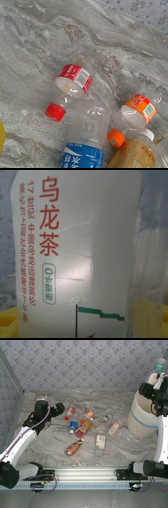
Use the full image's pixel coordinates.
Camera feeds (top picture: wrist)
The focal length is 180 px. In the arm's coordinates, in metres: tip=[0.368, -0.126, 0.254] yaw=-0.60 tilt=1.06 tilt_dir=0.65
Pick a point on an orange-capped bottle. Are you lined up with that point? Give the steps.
Orange-capped bottle: pixel (138, 110)
Where the gripper would land if lowered vertically: (18, 152)
Gap right in the picture ≈ 0.202 m
Gap up in the picture ≈ 0.078 m
Picture right, in the arm's axes = (cos(yaw), sin(yaw)) = (cos(-0.60), sin(-0.60)) = (0.825, -0.565)
Picture up, in the arm's axes = (-sin(yaw), cos(yaw)) = (0.565, 0.825)
Move = gap right × picture right + gap up × picture up = 0.202 × (0.825, -0.565) + 0.078 × (0.565, 0.825) = (0.211, -0.050) m
Goal = tip + move = (0.368, -0.126) + (0.211, -0.050) = (0.579, -0.176) m
Distance to move = √(0.211² + (-0.050)²) = 0.217 m
Lined up (within 0.02 m)? 0.217 ≥ 0.02, so no
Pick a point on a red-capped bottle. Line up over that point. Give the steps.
Red-capped bottle: pixel (72, 85)
Where the gripper would land if lowered vertically: (18, 152)
Gap right in the picture ≈ 0.058 m
Gap up in the picture ≈ 0.101 m
Picture right, in the arm's axes = (cos(yaw), sin(yaw)) = (cos(-0.60), sin(-0.60)) = (0.825, -0.565)
Picture up, in the arm's axes = (-sin(yaw), cos(yaw)) = (0.565, 0.825)
Move = gap right × picture right + gap up × picture up = 0.058 × (0.825, -0.565) + 0.101 × (0.565, 0.825) = (0.105, 0.051) m
Goal = tip + move = (0.368, -0.126) + (0.105, 0.051) = (0.473, -0.075) m
Distance to move = √(0.105² + 0.051²) = 0.117 m
Lined up before the move (within 0.02 m)? 0.117 ≥ 0.02, so no
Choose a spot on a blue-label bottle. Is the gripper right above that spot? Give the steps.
Blue-label bottle: pixel (80, 155)
Where the gripper would land if lowered vertically: (18, 152)
Gap right in the picture ≈ 0.078 m
Gap up in the picture ≈ -0.005 m
Picture right, in the arm's axes = (cos(yaw), sin(yaw)) = (cos(-0.60), sin(-0.60)) = (0.825, -0.565)
Picture up, in the arm's axes = (-sin(yaw), cos(yaw)) = (0.565, 0.825)
Move = gap right × picture right + gap up × picture up = 0.078 × (0.825, -0.565) + (-0.005) × (0.565, 0.825) = (0.062, -0.048) m
Goal = tip + move = (0.368, -0.126) + (0.062, -0.048) = (0.430, -0.174) m
Distance to move = √(0.062² + (-0.048)²) = 0.078 m
Lined up (within 0.02 m)? 0.078 ≥ 0.02, so no
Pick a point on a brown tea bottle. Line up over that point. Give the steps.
Brown tea bottle: pixel (135, 158)
Where the gripper would land if lowered vertically: (18, 152)
Gap right in the picture ≈ 0.180 m
Gap up in the picture ≈ -0.006 m
Picture right, in the arm's axes = (cos(yaw), sin(yaw)) = (cos(-0.60), sin(-0.60)) = (0.825, -0.565)
Picture up, in the arm's axes = (-sin(yaw), cos(yaw)) = (0.565, 0.825)
Move = gap right × picture right + gap up × picture up = 0.180 × (0.825, -0.565) + (-0.006) × (0.565, 0.825) = (0.145, -0.107) m
Goal = tip + move = (0.368, -0.126) + (0.145, -0.107) = (0.513, -0.233) m
Distance to move = √(0.145² + (-0.107)²) = 0.180 m
Lined up before the move (within 0.02 m)? 0.180 ≥ 0.02, so no
